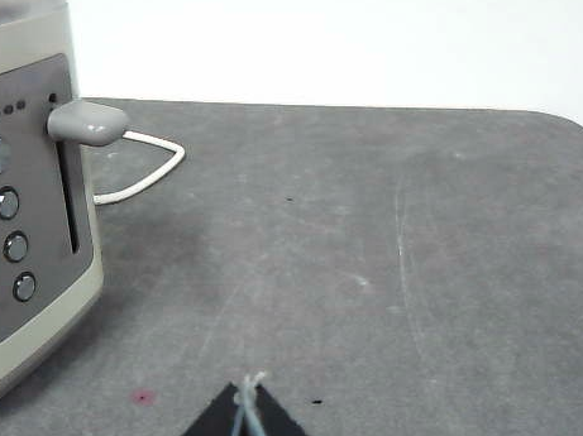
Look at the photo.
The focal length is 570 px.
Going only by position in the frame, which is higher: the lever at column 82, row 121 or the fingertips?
the lever at column 82, row 121
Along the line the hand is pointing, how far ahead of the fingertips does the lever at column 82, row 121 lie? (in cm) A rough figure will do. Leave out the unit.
13
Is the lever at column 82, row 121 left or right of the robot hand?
left
